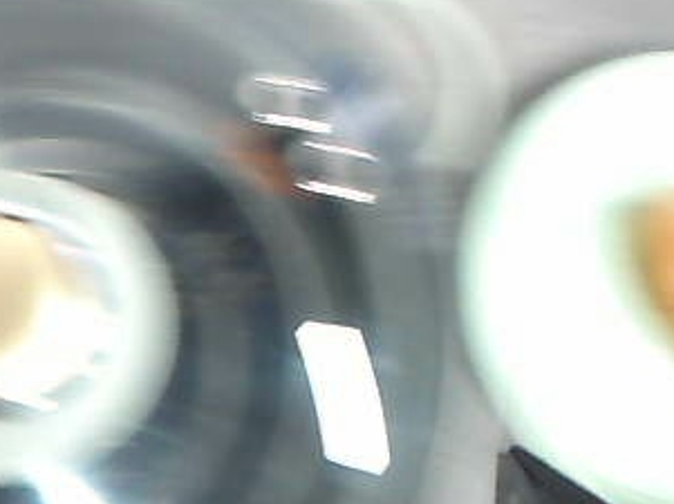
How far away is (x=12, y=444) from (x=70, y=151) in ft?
0.526

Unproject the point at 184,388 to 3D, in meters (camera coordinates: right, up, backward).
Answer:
(-0.055, -0.050, -0.367)

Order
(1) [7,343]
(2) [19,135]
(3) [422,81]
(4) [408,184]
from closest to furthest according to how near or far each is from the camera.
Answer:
1. (1) [7,343]
2. (4) [408,184]
3. (2) [19,135]
4. (3) [422,81]

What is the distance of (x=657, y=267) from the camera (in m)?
0.427

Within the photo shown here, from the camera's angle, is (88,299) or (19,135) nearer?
(88,299)

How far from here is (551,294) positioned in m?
0.442

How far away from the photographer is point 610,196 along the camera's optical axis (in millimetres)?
455

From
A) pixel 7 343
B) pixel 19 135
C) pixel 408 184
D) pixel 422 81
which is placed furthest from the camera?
pixel 422 81

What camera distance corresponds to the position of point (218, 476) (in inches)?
14.42

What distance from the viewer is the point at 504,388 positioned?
43.0 centimetres

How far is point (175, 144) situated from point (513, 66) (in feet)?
0.558

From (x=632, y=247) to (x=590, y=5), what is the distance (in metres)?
0.112

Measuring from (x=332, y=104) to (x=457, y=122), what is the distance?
6.45 inches

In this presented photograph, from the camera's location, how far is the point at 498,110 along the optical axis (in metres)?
0.452

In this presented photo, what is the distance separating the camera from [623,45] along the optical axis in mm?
471

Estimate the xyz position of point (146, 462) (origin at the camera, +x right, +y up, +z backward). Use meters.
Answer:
(-0.069, -0.076, -0.364)

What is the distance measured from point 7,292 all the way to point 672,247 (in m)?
0.295

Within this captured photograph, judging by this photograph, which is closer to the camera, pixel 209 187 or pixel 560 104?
pixel 209 187

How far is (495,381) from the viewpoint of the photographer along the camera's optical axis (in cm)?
43.0

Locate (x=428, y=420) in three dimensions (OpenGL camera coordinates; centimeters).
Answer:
(2.5, -4.6, -28.5)

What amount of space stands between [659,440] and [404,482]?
19.5 centimetres

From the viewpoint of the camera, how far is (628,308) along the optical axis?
44.7 centimetres
